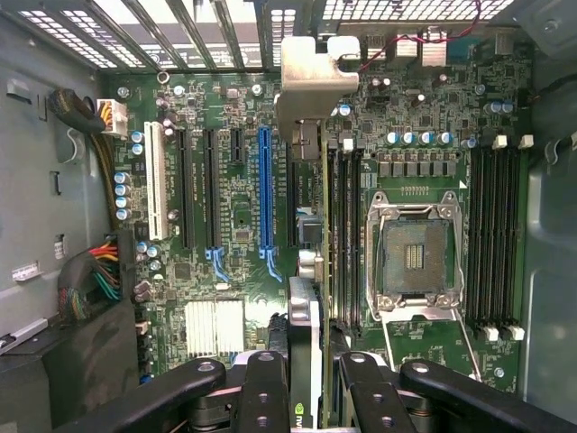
How much jaw opening does the open CPU socket require?
Options: 7.5 centimeters | 63.0 centimeters | 31.0 centimeters | 15.3 centimeters
Answer: 7.5 centimeters
What's the camera's distance to the motherboard?
Options: 12.5 centimeters | 27.6 centimeters
Answer: 27.6 centimeters
I'd like the distance from the camera to the open CPU socket.
Options: 28.0 centimeters | 49.9 centimeters
Answer: 28.0 centimeters
